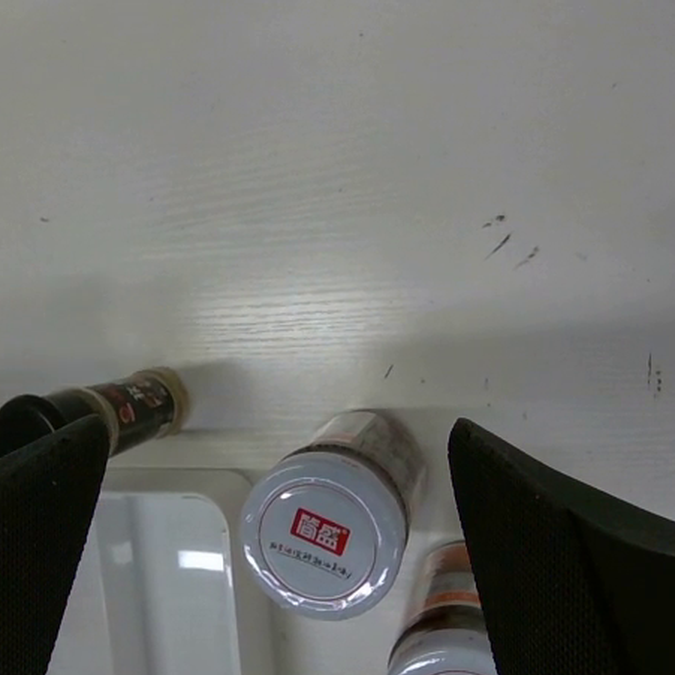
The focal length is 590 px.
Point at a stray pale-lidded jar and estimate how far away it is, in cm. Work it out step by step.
Pixel: (324, 527)
Edge pixels: (255, 489), (407, 533)
Size in the image = sqrt((407 - 255)**2 + (533 - 489)**2) = 158 px
Real size ~ 5.7 cm
Distance = focal length * real size / size in the image = 590 * 5.7 / 158 = 21.3 cm
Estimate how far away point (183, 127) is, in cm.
31.5
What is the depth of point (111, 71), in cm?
32.4
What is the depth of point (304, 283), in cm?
30.3
